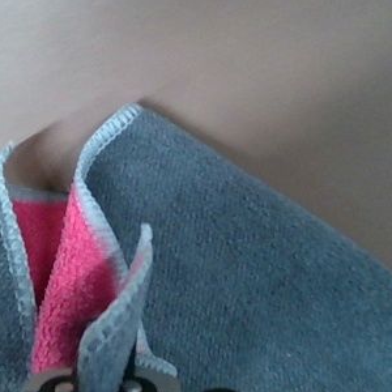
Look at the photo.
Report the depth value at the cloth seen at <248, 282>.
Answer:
19.3 cm
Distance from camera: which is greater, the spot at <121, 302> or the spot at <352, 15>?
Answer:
The spot at <352, 15>
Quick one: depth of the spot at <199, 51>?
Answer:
16.7 cm
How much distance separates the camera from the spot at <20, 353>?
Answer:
15.2 cm
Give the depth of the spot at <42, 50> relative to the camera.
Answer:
16.3 cm
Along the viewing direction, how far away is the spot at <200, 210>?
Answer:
18.4 cm
